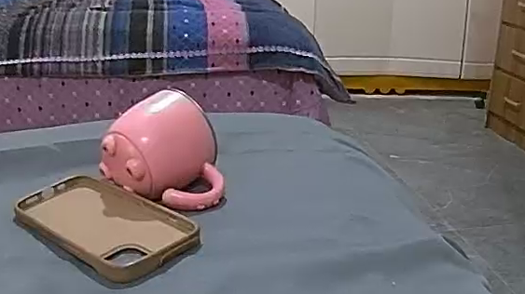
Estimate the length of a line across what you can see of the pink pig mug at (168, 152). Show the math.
True size ≈ 9.2 cm
Endpoints: (100, 164), (216, 145)
Size in the image = √((216 − 100)² + (164 − 145)²) = 118 px
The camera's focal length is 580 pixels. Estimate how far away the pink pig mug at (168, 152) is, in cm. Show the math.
Depth = focal length × true size / size in the image = 580 × 9.2 / 118 = 45.2 cm
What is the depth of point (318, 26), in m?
2.59
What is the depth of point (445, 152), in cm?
207.5
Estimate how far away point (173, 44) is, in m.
1.16
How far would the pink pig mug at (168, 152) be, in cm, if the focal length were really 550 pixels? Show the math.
Depth = focal length × true size / size in the image = 550 × 9.2 / 118 = 42.9 cm
